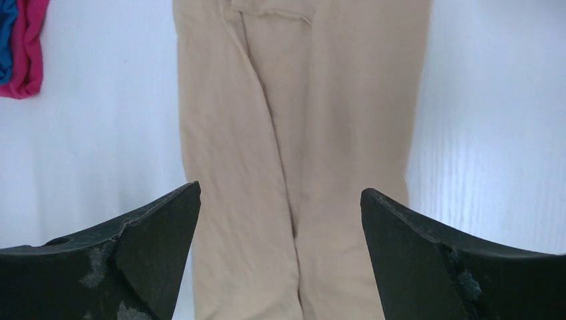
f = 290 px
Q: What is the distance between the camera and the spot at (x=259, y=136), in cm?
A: 31.7 centimetres
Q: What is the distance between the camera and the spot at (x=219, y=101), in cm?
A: 32.8 centimetres
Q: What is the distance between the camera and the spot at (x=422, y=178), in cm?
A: 27.4 centimetres
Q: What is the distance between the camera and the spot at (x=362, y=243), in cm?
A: 29.5 centimetres
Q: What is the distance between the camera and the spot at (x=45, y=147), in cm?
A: 41.3 centimetres
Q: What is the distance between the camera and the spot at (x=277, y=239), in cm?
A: 32.0 centimetres
